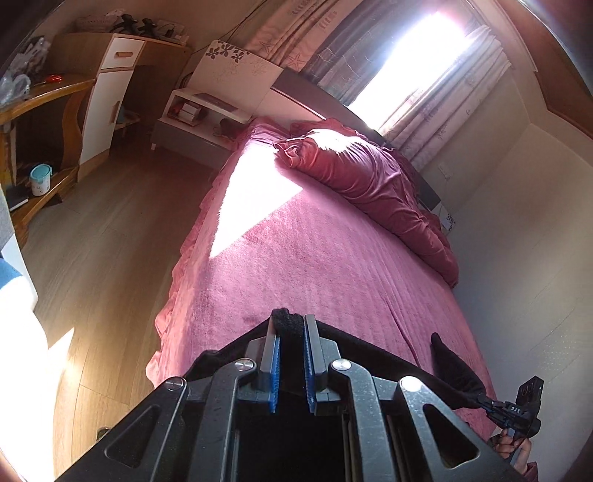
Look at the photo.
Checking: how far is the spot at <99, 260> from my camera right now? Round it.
about 63 centimeters

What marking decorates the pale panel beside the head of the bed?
It has a dark floral design near its top.

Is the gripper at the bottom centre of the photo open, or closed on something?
Closed on something

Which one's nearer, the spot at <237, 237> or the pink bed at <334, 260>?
the spot at <237, 237>

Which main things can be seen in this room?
A pink bed with a bunched quilt, a nightstand, a desk, a curtained window, a wood floor, black cloth, grippers and part of a hand are in view.

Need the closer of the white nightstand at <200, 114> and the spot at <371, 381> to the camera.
the spot at <371, 381>

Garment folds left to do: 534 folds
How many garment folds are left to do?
534 folds

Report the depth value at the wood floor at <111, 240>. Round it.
about 71 centimeters

